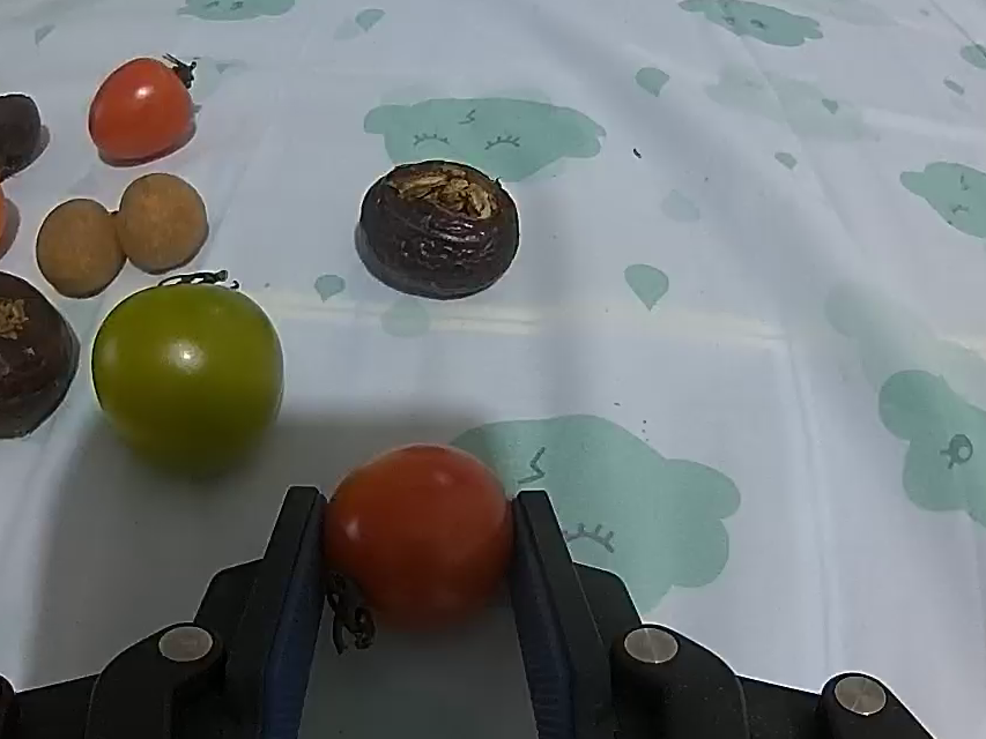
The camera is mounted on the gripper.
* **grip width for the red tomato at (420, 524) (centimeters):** 2.9
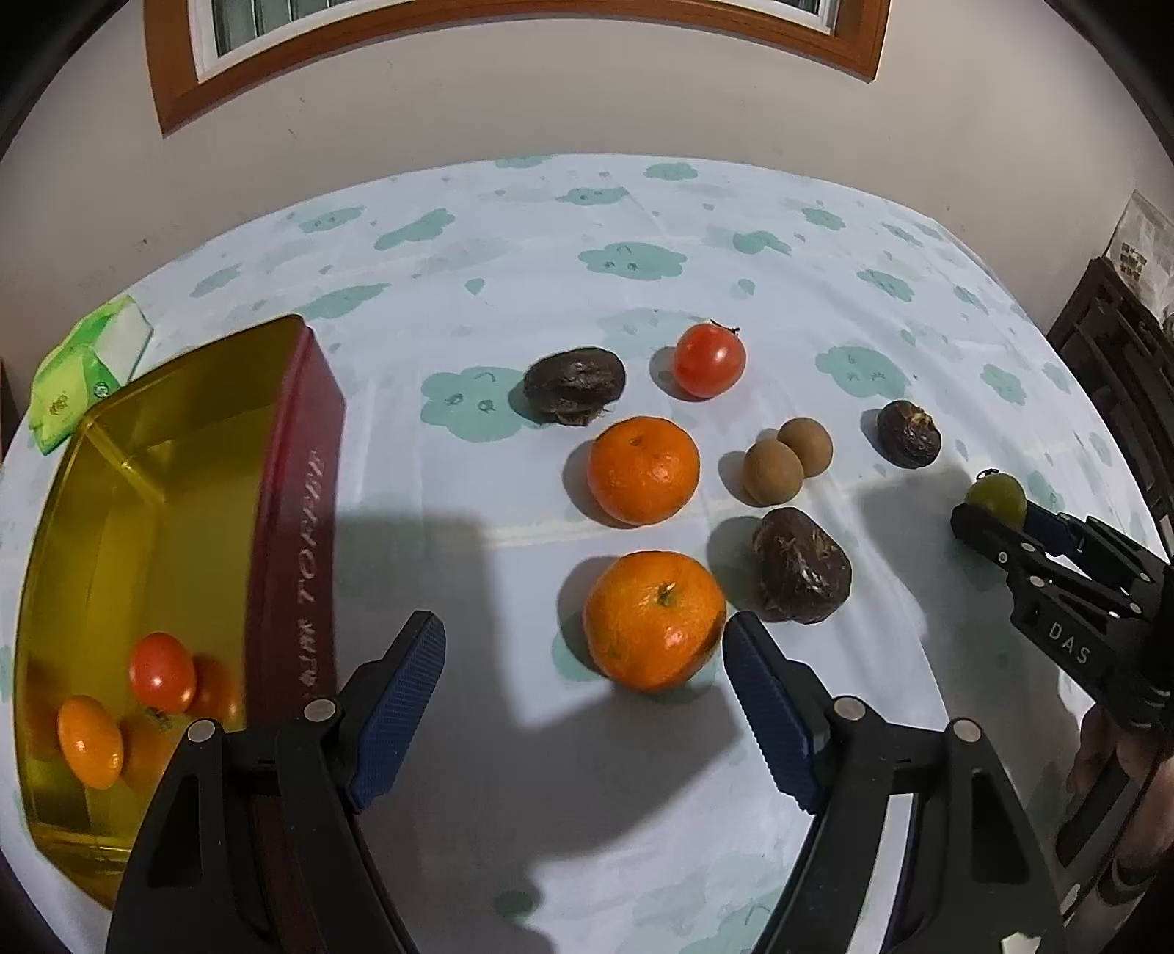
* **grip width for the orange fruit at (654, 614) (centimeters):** 3.7
